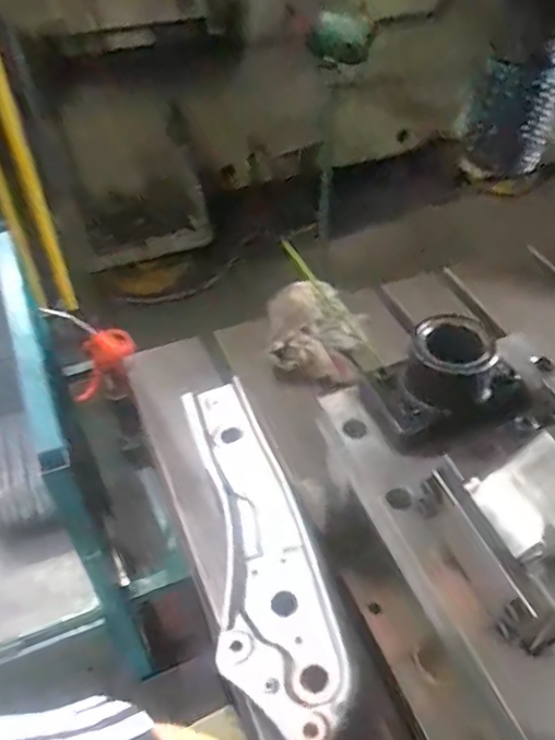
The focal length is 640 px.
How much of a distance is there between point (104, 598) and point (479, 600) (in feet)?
2.860

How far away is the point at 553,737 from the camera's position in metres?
0.402

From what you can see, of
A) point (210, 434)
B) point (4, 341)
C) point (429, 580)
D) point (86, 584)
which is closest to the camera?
point (429, 580)

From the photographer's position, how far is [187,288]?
2.490m

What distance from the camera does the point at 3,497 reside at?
119.1 cm

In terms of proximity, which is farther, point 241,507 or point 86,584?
point 86,584

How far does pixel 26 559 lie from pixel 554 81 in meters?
1.131

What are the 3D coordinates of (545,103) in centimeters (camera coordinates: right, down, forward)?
(15.1, -14.9, 36.3)

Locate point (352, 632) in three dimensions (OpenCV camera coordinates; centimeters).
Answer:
(7.4, 25.8, 61.4)

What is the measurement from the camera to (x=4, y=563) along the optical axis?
46.34 inches

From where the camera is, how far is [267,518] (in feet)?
2.178

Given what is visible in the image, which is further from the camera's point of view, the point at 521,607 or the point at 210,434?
the point at 210,434

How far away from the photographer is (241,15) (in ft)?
3.987

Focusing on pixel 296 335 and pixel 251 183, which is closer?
pixel 296 335

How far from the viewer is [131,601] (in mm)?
1153

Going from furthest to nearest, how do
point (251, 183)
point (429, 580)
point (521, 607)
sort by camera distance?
1. point (251, 183)
2. point (429, 580)
3. point (521, 607)

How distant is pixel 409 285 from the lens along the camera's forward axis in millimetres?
1077

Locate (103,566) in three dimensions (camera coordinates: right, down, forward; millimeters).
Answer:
(-318, 362, 1177)

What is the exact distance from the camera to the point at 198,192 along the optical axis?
1719mm

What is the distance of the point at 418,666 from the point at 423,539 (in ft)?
0.554

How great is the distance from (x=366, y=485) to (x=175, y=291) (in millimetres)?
2080

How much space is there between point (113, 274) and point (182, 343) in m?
1.578

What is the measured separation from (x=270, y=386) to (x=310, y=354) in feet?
0.235
